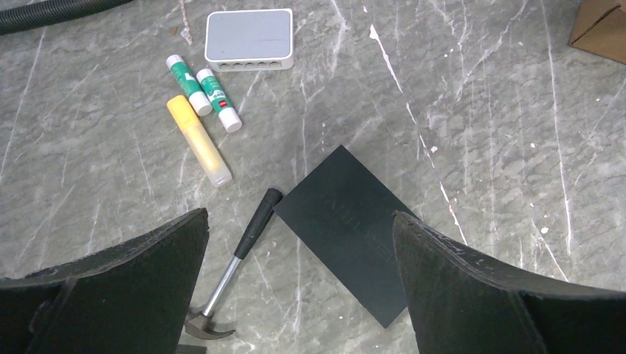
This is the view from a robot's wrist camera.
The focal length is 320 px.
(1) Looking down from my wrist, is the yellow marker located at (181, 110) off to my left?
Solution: yes
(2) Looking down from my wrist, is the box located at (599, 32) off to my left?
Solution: no
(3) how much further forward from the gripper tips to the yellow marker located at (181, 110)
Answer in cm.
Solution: 20.6
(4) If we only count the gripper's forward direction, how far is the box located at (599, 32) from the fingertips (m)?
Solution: 0.271
